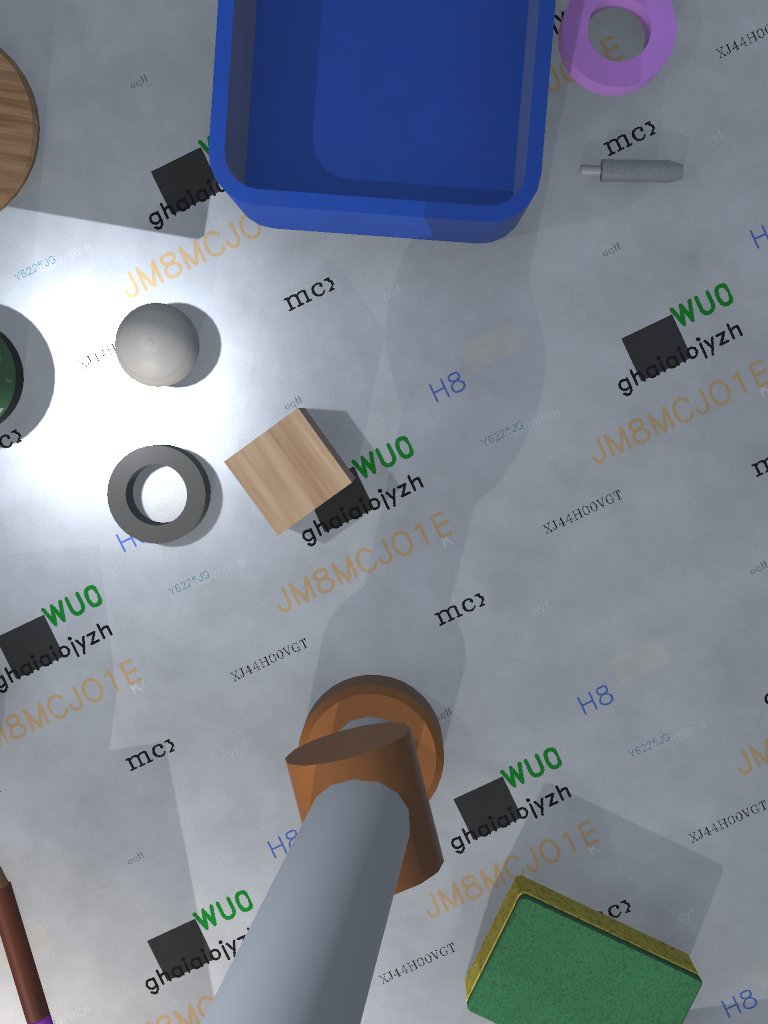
Euclidean the sponge seen at column 574, row 966–the ball seen at column 157, row 344: 38.3 cm
depth reading for the ball seen at column 157, row 344: 68.1 cm
measured distance the point at column 457, row 447 to the point at column 3, row 414: 23.8 cm
viewer distance to the sponge seen at column 574, row 966: 70.8 cm
